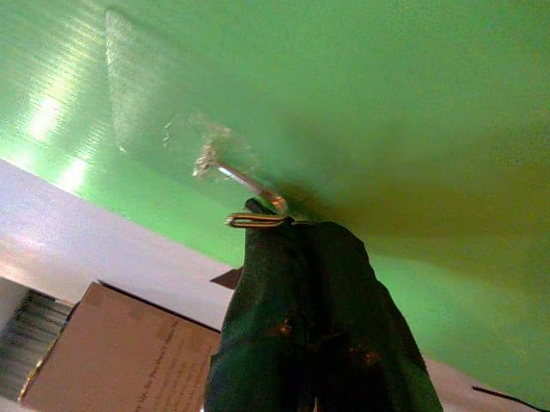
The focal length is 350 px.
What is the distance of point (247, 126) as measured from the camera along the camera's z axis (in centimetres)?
7.6

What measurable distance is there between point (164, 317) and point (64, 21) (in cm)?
50.4

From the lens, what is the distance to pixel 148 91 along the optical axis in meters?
0.07

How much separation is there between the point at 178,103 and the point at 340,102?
0.114 ft

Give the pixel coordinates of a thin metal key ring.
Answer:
[256,221]

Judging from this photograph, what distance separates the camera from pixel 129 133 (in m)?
0.09

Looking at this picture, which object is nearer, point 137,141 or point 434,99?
point 434,99

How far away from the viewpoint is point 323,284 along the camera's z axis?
6.6 centimetres

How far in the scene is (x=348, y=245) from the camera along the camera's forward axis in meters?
0.07

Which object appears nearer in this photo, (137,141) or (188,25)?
(188,25)

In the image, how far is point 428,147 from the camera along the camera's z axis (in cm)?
6.9

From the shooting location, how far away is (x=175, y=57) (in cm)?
6.7

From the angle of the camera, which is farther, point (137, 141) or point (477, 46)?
point (137, 141)

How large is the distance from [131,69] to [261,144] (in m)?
0.03

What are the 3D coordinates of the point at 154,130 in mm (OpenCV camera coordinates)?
(-29, -17, 84)

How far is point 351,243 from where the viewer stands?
7.4cm

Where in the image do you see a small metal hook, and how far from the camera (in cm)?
[245,182], 8.6 cm

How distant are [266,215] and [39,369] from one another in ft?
1.71

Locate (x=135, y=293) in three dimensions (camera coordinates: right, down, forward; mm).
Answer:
(-205, 135, 510)
